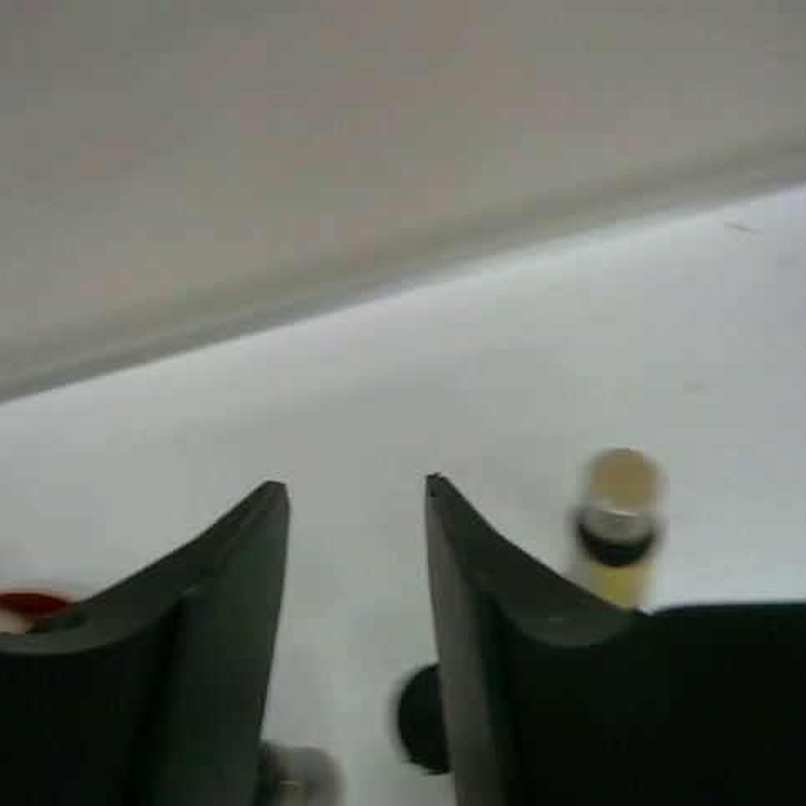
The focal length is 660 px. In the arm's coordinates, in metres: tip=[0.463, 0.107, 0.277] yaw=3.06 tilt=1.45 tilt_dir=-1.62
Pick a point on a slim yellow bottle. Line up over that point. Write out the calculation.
Slim yellow bottle: at (615, 526)
Going straight down, the gripper lands at: (491, 689)
Gap right in the image ≈ 0.066 m
Gap up in the image ≈ 0.031 m
Image right, in the arm's axes = (cos(yaw), sin(yaw)) = (cos(3.06), sin(3.06)) = (-0.997, 0.082)
Image up, in the arm's axes = (-sin(yaw), cos(yaw)) = (-0.082, -0.997)
Move = gap right × image right + gap up × image up = 0.066 × (-0.997, 0.082) + 0.031 × (-0.082, -0.997) = (-0.068, -0.025) m
Goal = tip + move = (0.463, 0.107) + (-0.068, -0.025) = (0.395, 0.082) m
Distance to move = √((-0.068)² + (-0.025)²) = 0.072 m
Lined up before moving (within 0.02 m)? 0.072 ≥ 0.02, so no
